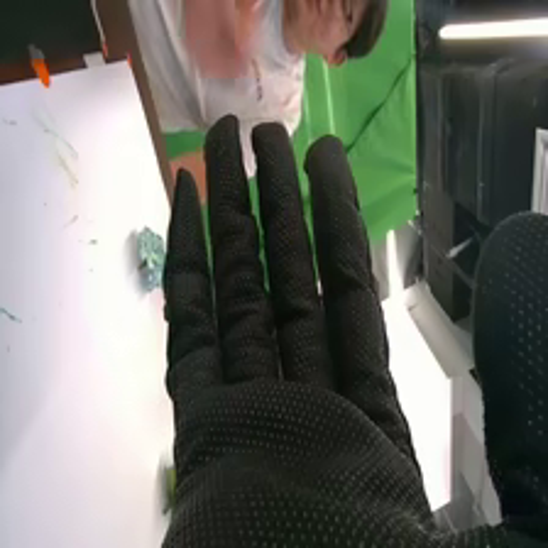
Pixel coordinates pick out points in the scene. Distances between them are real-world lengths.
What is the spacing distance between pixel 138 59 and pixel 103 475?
343mm

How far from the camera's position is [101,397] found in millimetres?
222

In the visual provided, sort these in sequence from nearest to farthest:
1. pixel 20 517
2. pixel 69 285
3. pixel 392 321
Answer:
pixel 20 517, pixel 69 285, pixel 392 321

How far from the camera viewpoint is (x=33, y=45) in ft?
0.704

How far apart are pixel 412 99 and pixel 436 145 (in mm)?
1021

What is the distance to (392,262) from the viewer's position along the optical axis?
8.517 feet

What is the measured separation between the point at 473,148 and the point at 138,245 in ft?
6.953

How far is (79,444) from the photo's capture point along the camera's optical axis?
0.193 metres

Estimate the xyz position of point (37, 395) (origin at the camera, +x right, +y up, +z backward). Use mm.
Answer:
(-148, -43, -170)

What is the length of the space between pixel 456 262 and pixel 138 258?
2428 mm

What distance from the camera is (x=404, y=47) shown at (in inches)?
47.65

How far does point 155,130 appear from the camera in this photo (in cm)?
43.1

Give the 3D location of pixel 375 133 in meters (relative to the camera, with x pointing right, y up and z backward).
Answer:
(0.456, 0.361, -1.272)

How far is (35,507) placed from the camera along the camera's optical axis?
0.157 m

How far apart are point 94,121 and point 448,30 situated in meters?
2.066

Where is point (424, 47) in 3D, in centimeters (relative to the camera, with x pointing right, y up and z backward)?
(109.1, 93.4, -202.7)

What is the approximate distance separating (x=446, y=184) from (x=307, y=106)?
56.06 inches

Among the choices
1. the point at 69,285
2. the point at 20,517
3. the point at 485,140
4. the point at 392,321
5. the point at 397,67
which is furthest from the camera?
the point at 392,321

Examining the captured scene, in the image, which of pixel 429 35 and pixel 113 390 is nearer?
pixel 113 390

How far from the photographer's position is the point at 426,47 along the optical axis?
6.599 ft

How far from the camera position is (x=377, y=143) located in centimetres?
128.3

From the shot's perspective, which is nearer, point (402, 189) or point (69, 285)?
point (69, 285)

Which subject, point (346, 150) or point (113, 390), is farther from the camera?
point (346, 150)
